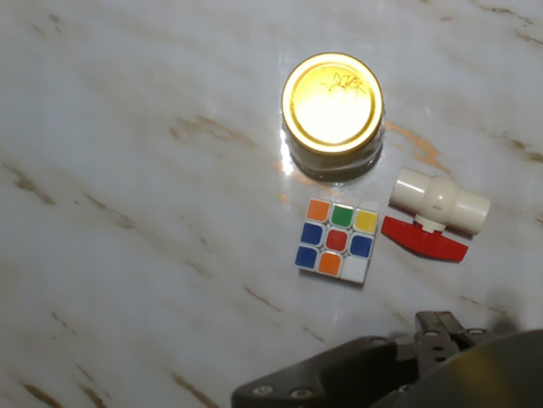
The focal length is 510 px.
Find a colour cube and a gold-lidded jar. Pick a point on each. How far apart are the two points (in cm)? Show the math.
Colour cube: pixel (338, 227), depth ≈ 38.2 cm
Gold-lidded jar: pixel (332, 91), depth ≈ 35.5 cm
Difference across the image ≈ 9.6 cm
Depth difference = 38.2 - 35.5 = 2.7 cm
Distance = √(difference across the image² + depth difference²) = √(9.6² + 2.7²) = 10.0 cm
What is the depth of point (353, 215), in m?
0.38
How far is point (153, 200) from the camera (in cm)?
43.8
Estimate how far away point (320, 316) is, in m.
0.43
